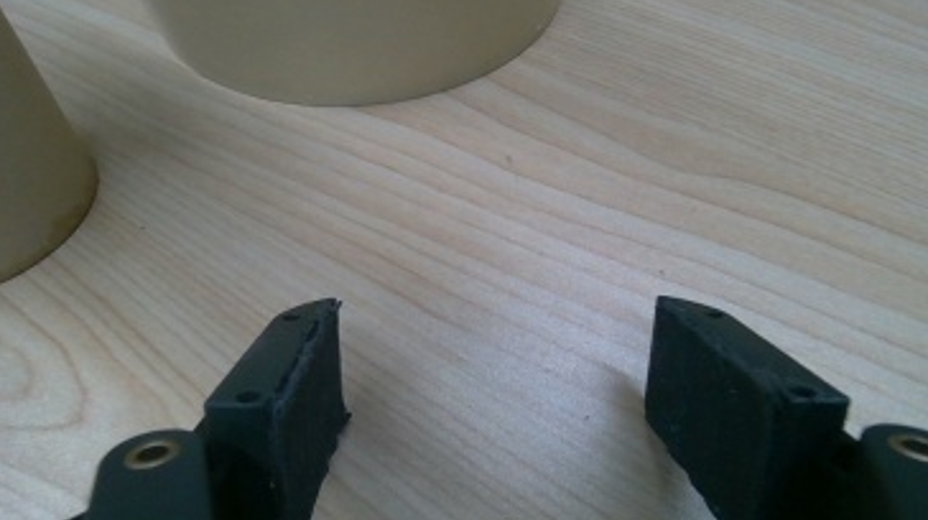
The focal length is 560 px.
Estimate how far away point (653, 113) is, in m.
0.15
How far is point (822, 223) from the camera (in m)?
0.13
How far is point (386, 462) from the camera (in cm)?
10.2
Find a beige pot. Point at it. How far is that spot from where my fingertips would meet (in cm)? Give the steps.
Where the fingertips would meet: at (491, 330), depth ≈ 11.2 cm
Beige pot: at (312, 49), depth ≈ 13.6 cm
Ahead = object depth - fingertip depth = 13.6 - 11.2 = 2.4 cm
Right of the fingertips ≈ -4.2 cm
Down from the fingertips ≈ -6.8 cm
Total distance = √(ahead² + right² + down²) = √(2.4² + (-4.2)² + (-6.8)²) = 8.3 cm
